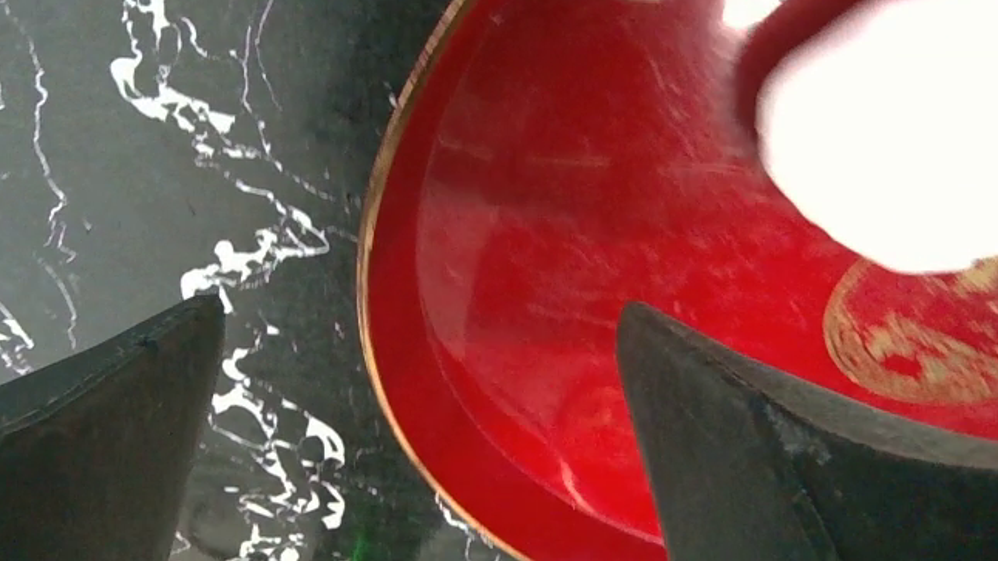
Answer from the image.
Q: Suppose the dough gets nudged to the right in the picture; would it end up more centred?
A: no
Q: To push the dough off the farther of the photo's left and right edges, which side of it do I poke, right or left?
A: right
